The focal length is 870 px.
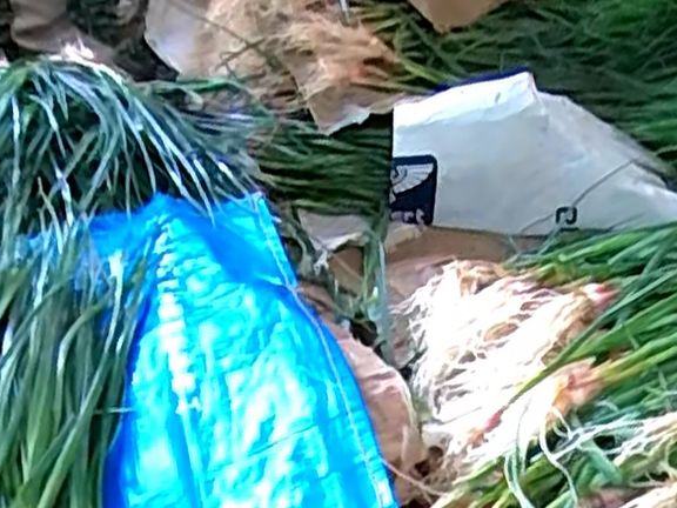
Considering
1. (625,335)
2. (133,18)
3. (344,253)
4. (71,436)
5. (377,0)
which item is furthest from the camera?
(133,18)

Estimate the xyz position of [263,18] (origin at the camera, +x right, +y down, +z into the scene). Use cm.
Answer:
(-12.5, -39.5, 146.6)

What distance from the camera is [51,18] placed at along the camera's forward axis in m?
1.516

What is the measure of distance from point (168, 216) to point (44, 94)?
249 millimetres

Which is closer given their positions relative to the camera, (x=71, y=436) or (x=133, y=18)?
(x=71, y=436)

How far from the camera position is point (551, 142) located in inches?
51.32

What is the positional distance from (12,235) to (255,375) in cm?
37.5

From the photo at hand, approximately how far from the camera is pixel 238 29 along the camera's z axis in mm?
1472

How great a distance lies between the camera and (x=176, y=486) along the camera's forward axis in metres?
0.661

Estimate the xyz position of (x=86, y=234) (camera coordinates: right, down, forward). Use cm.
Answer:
(-27.7, -2.1, 97.0)

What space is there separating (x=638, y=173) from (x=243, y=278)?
0.764m

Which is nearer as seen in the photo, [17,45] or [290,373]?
[290,373]

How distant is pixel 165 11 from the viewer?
60.73 inches

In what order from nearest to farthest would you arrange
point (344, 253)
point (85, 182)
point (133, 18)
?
1. point (85, 182)
2. point (344, 253)
3. point (133, 18)

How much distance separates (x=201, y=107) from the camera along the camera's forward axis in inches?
53.54

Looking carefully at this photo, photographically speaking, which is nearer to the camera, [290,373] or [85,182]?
[290,373]

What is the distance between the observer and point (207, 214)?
1022 mm

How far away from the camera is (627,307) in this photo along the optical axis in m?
0.774

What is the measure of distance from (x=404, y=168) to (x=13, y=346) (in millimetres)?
687

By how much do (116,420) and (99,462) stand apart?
0.118 ft

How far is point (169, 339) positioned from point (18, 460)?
0.160 m

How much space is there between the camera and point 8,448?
680 millimetres

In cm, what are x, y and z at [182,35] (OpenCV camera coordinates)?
(-25.7, -36.1, 145.2)
